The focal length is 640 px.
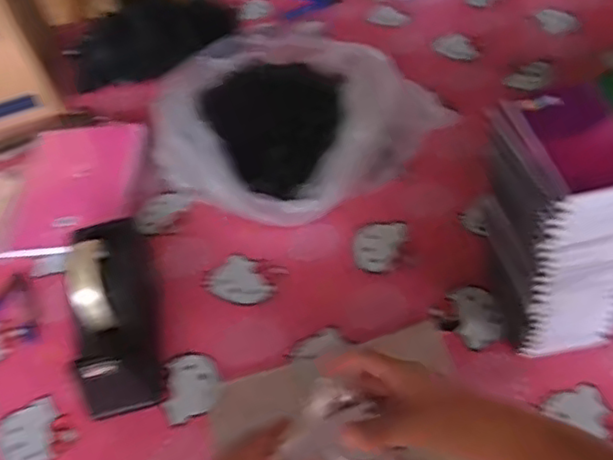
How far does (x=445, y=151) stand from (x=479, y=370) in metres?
0.317

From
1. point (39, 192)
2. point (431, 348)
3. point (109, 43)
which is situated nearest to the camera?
point (431, 348)

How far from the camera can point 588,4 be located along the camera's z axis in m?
1.114

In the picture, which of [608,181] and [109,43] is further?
[109,43]

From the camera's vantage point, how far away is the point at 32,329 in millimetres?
786

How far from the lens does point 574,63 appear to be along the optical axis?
1001 mm

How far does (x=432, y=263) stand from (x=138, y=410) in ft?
1.202

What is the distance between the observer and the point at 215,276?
2.613ft

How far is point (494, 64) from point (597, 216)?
66.9 centimetres

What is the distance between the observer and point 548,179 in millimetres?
501

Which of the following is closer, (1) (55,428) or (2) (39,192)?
(1) (55,428)

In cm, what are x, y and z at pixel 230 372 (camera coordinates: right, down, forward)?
(-8.2, 15.5, 70.4)

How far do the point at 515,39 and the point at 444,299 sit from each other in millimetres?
600

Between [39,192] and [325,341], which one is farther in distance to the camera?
[39,192]

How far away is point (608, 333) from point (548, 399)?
0.312 ft

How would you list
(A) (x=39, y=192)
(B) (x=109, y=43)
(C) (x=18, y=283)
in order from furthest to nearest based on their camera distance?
(B) (x=109, y=43), (A) (x=39, y=192), (C) (x=18, y=283)

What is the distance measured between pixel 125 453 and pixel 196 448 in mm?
74

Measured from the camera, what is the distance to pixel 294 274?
2.527 feet

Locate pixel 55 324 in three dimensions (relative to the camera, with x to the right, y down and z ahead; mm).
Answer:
(-301, 114, 787)

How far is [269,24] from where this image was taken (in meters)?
1.237

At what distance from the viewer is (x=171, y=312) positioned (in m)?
0.776

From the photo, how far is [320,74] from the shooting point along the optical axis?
3.002 feet

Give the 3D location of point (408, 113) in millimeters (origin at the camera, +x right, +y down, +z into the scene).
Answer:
(139, -159, 869)
